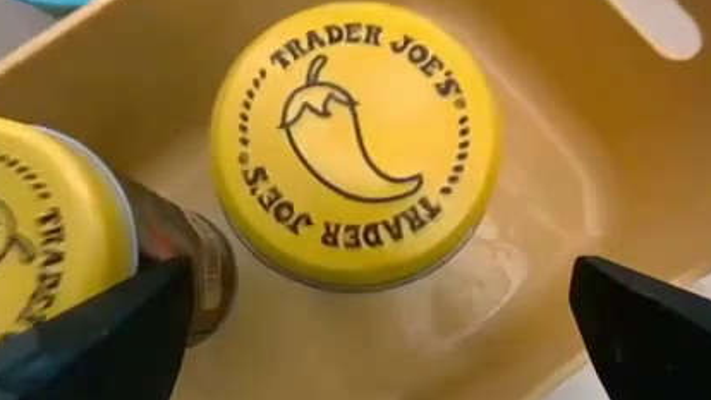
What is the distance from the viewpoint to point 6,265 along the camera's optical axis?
8.6cm

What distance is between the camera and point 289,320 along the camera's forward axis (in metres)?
0.189

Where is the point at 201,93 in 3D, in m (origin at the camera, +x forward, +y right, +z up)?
(0.168, -0.047, 0.033)

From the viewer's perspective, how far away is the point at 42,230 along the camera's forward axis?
0.086 meters

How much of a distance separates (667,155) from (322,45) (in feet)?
0.383

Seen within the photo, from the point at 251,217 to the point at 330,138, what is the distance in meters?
0.018

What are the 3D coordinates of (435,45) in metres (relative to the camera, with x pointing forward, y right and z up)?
(0.092, 0.013, 0.025)

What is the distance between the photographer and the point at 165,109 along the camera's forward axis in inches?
6.37

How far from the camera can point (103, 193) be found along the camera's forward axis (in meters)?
0.090

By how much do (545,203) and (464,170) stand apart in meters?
0.117

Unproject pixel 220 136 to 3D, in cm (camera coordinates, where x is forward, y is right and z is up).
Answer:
(9.1, -2.2, 1.1)

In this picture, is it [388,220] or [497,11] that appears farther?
[497,11]

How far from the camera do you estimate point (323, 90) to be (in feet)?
0.296

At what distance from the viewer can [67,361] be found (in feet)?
0.211

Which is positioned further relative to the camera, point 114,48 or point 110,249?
point 114,48

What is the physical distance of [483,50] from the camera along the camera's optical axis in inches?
7.83

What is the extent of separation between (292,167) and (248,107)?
13 mm

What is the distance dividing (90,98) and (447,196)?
0.099 metres

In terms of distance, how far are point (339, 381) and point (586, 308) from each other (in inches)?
4.05

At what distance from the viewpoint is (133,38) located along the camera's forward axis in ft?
0.432

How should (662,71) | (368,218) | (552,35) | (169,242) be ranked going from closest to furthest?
(368,218) < (169,242) < (662,71) < (552,35)

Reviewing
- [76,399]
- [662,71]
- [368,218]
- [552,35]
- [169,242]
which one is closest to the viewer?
[76,399]

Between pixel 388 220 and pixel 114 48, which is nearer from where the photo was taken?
pixel 388 220
